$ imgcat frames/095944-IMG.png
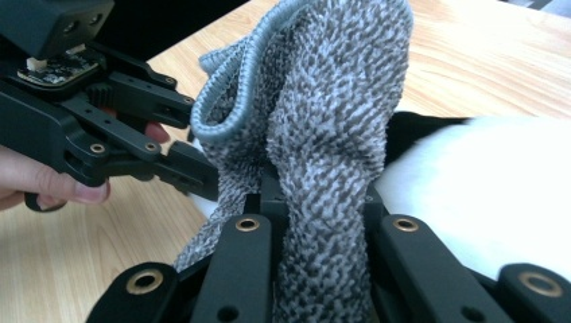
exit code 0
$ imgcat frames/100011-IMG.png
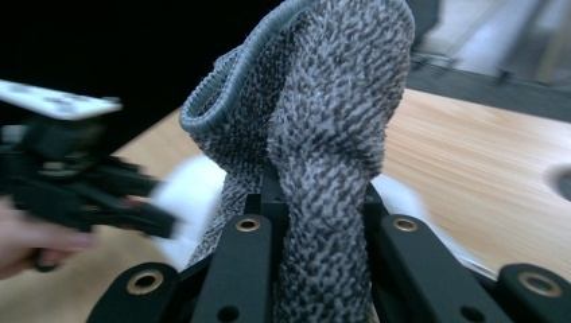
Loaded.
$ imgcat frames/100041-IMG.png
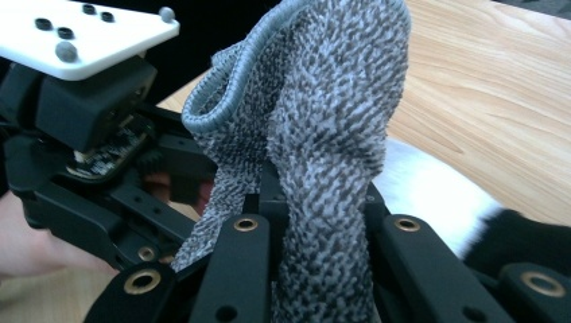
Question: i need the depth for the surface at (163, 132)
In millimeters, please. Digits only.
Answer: 154

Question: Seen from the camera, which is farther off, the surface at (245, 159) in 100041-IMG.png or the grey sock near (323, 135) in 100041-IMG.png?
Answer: surface at (245, 159) in 100041-IMG.png

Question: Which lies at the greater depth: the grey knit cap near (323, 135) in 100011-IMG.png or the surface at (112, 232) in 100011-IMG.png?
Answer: surface at (112, 232) in 100011-IMG.png

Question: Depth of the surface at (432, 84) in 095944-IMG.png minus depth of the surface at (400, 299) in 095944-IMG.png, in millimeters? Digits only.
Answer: 210

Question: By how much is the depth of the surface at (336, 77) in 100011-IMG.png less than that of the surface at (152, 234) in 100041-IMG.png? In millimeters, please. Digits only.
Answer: 40

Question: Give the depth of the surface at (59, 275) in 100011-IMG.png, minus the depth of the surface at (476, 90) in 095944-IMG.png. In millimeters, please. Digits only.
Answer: 79

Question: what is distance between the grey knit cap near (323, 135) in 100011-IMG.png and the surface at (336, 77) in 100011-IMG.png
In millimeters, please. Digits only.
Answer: 15

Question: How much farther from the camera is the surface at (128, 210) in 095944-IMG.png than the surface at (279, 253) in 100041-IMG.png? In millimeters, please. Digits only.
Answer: 188

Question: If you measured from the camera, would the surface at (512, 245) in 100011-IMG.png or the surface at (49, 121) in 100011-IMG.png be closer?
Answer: surface at (49, 121) in 100011-IMG.png

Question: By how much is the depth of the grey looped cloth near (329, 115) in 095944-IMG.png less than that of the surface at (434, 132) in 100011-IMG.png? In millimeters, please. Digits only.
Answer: 283

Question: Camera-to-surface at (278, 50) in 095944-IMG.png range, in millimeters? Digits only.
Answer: 86

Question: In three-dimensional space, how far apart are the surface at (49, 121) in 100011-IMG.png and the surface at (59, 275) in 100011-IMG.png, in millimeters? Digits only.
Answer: 226

